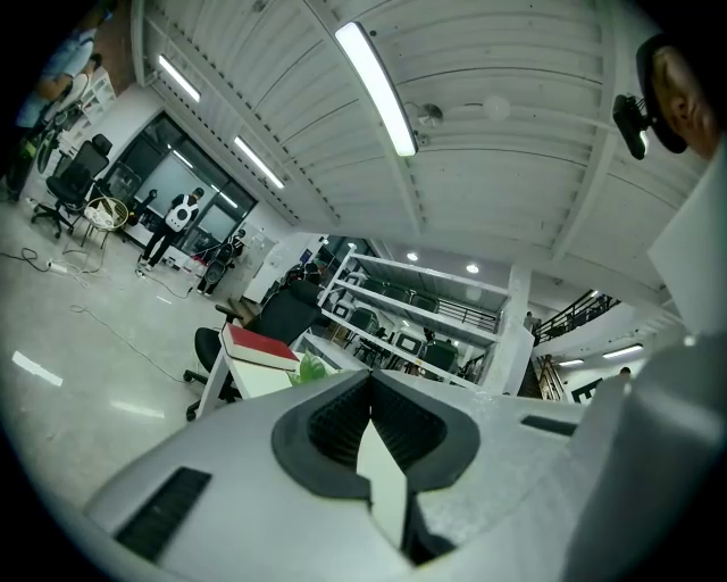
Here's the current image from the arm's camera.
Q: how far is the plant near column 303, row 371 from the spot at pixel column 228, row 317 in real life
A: roughly 117 cm
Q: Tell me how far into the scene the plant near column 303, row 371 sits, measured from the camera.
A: roughly 31 cm
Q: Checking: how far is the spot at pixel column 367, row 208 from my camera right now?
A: roughly 281 cm
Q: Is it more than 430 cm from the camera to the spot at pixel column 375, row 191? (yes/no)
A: no
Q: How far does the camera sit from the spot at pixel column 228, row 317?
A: roughly 107 cm
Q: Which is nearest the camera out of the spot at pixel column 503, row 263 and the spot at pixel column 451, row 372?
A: the spot at pixel column 451, row 372
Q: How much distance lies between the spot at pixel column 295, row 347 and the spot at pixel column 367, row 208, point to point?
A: roughly 244 cm
